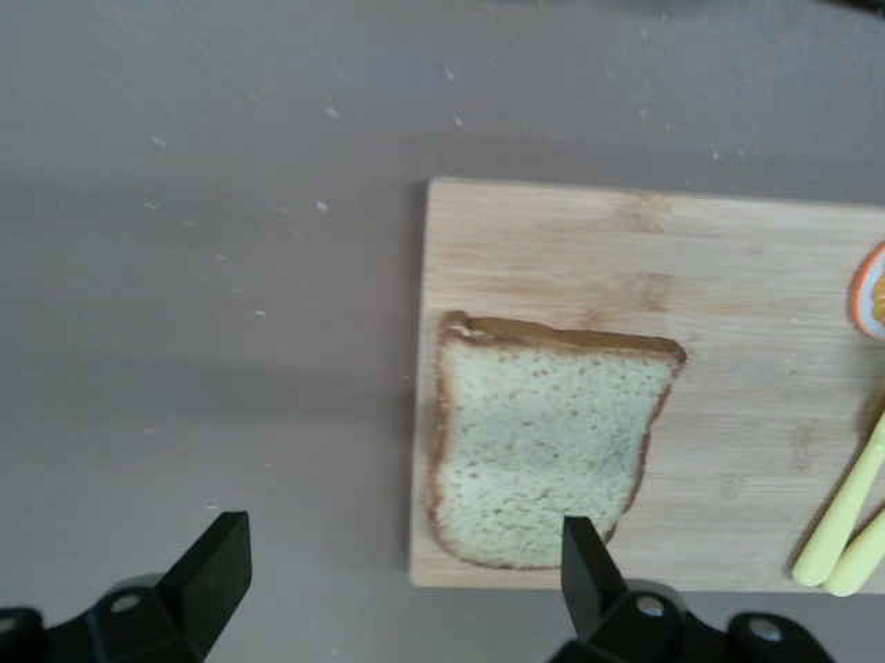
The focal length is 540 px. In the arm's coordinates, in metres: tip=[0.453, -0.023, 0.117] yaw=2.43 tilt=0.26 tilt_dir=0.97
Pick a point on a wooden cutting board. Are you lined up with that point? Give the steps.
Wooden cutting board: pixel (761, 428)
Going straight down, the gripper lands at: (415, 361)
Gap right in the image ≈ 0.184 m
Gap up in the image ≈ -0.038 m
Image right, in the arm's axes = (cos(yaw), sin(yaw)) = (cos(2.43), sin(2.43)) = (-0.757, 0.653)
Image up, in the arm's axes = (-sin(yaw), cos(yaw)) = (-0.653, -0.757)
Move = gap right × image right + gap up × image up = 0.184 × (-0.757, 0.653) + (-0.038) × (-0.653, -0.757) = (-0.114, 0.149) m
Target = tip + move = (0.453, -0.023) + (-0.114, 0.149) = (0.339, 0.126) m
Distance to move = √((-0.114)² + 0.149²) = 0.188 m
Lined up (within 0.02 m)? 0.188 ≥ 0.02, so no
